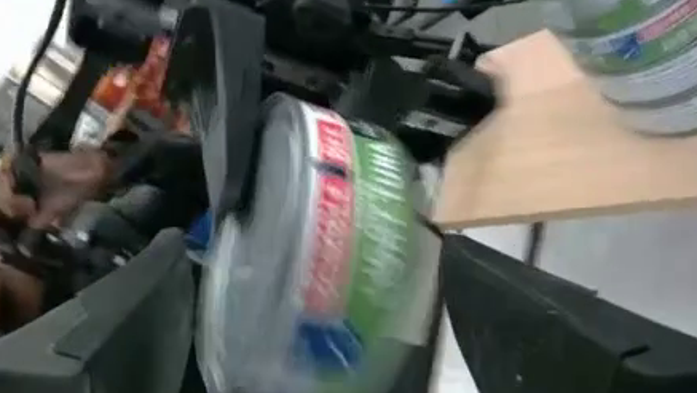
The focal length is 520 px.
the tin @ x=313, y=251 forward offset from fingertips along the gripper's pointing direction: 2.3 centimeters
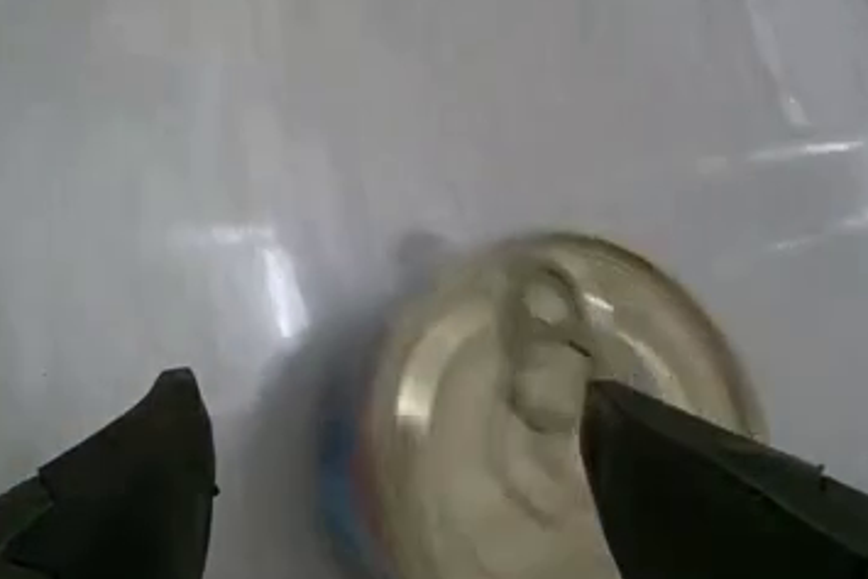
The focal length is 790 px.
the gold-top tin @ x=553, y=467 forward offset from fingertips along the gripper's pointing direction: 2.5 centimeters
